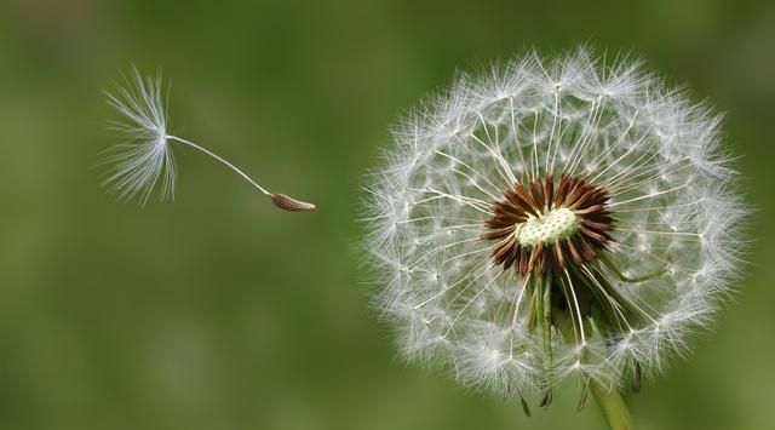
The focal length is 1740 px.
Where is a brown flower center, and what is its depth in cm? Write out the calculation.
Location: (549, 224)
Endpoints: (483, 238), (609, 211)
Span in pixels = √((609 - 483)² + (238 - 211)²) = 129 px
True span ≈ 1.2 cm
Depth = focal length · true span / span in pixels = 1740 · 1.2 / 129 = 16.2 cm
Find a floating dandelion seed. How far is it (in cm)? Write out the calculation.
Location: (156, 145)
Endpoints: (108, 99), (314, 208)
Span in pixels = √((314 - 108)² + (208 - 99)²) = 233 px
True span ≈ 2.3 cm
Depth = focal length · true span / span in pixels = 1740 · 2.3 / 233 = 17.2 cm
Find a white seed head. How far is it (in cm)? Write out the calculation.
Location: (551, 246)
Endpoints: (373, 261), (733, 188)
Span in pixels = √((733 - 373)² + (261 - 188)²) = 367 px
True span ≈ 3.6 cm
Depth = focal length · true span / span in pixels = 1740 · 3.6 / 367 = 17.1 cm
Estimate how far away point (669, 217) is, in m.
0.17
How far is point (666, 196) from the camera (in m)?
0.17
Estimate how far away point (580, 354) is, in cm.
16.0
